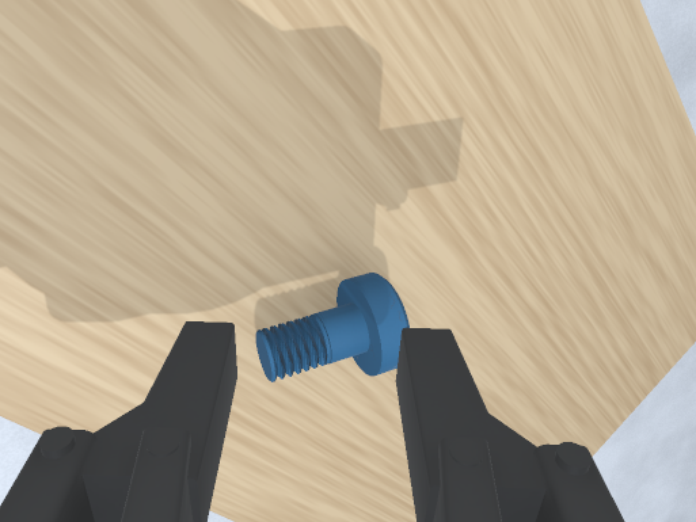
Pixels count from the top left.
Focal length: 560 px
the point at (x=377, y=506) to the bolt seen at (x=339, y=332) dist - 106 millimetres.
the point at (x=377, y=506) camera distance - 232 millimetres.
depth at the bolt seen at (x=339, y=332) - 162 millimetres.
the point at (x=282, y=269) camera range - 170 millimetres.
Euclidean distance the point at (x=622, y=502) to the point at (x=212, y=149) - 302 millimetres.
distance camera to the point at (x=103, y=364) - 156 millimetres.
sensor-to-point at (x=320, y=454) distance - 207 millimetres.
